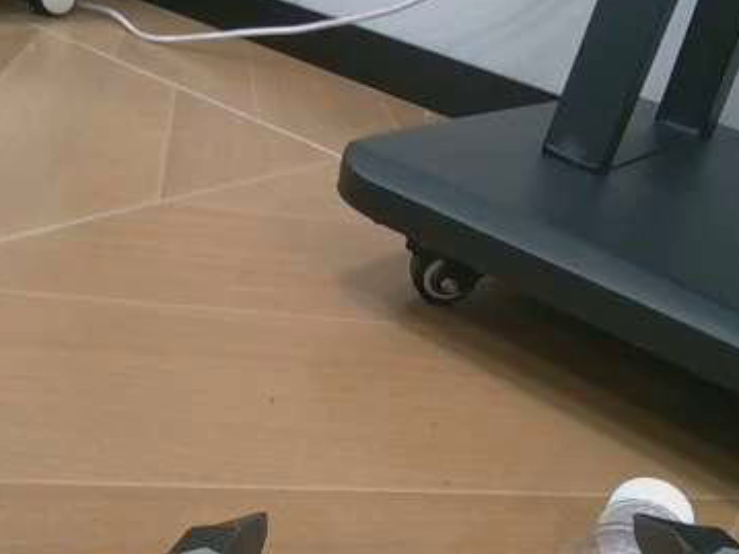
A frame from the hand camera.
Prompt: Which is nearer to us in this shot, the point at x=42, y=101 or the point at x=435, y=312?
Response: The point at x=435, y=312

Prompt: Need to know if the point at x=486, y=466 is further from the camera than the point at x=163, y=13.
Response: No

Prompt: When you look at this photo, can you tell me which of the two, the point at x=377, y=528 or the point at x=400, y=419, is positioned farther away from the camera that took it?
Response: The point at x=400, y=419

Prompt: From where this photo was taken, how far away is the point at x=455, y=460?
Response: 35.4 cm

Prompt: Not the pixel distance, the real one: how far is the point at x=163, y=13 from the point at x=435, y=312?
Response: 75.8 cm

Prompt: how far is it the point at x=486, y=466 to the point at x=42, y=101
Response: 51.1 cm

